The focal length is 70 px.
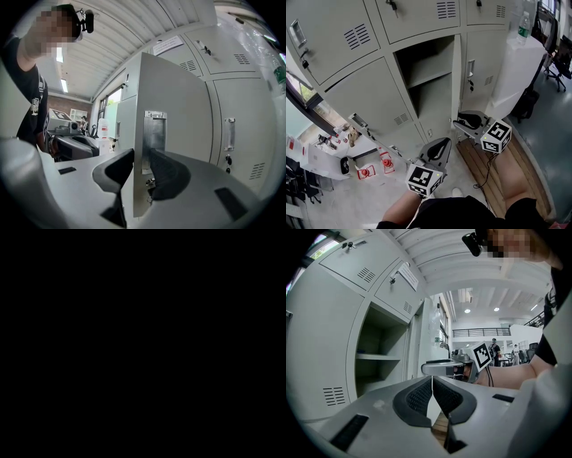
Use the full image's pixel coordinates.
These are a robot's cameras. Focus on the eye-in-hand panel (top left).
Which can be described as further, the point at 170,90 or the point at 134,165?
the point at 170,90

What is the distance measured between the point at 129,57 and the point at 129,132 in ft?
6.131

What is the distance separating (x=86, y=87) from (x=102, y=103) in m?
1.127

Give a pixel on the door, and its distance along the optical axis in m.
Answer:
(179,111), 0.113 m

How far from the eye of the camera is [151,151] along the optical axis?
9.1 centimetres

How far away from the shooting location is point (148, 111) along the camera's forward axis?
0.103 meters

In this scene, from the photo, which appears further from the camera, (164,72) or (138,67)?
(138,67)

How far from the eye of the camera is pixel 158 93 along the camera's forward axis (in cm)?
11.0

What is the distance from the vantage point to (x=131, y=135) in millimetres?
387

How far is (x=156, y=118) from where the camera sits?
4.09 inches

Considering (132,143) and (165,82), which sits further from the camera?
(132,143)

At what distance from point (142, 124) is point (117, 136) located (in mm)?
422

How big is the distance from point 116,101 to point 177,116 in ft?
7.850

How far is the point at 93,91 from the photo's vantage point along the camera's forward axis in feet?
10.192

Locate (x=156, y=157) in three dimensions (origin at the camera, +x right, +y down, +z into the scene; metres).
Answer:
(0.018, 0.053, 0.077)

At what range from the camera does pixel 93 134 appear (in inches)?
85.60

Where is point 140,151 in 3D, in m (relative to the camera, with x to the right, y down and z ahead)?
(-0.003, 0.053, 0.095)

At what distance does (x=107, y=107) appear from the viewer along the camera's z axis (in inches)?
105.14
